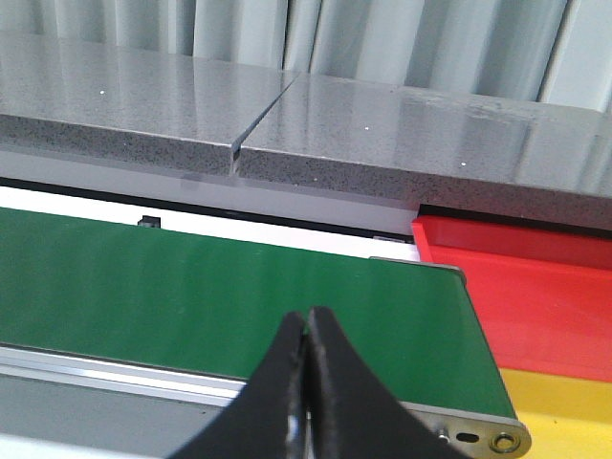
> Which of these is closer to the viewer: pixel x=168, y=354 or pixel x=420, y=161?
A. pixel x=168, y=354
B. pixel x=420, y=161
A
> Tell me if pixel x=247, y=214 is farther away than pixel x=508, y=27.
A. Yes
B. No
B
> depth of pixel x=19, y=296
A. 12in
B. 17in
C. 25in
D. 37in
A
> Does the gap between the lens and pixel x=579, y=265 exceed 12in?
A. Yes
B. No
A
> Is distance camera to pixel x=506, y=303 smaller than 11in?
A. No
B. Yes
A
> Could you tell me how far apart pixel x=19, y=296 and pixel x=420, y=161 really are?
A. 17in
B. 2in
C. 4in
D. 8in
A
